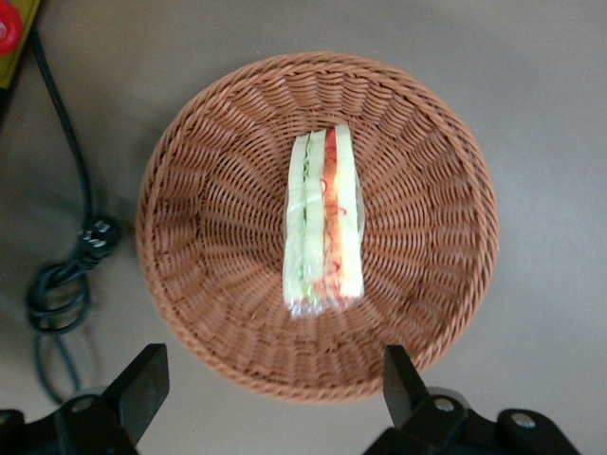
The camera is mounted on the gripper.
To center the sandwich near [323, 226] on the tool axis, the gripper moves 0.025 meters right and 0.042 meters up.
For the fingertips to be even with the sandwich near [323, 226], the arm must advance 0.093 meters.
